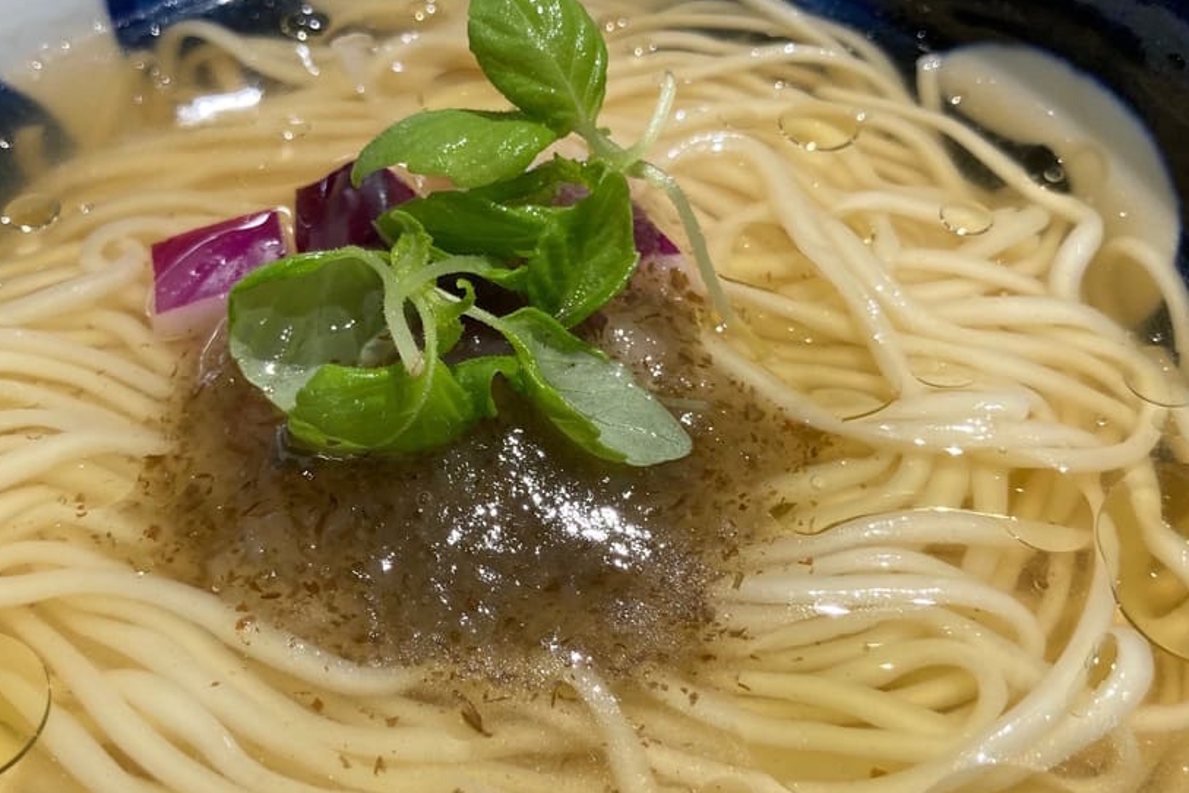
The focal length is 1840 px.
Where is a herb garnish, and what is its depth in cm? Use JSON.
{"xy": [465, 237], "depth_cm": 16.0}
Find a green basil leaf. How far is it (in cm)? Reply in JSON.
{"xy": [458, 145], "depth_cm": 15.9}
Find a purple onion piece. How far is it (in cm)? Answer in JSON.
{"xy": [209, 271], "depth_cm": 18.0}
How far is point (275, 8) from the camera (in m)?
0.213
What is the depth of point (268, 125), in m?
0.203
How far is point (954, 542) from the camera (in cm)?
16.6
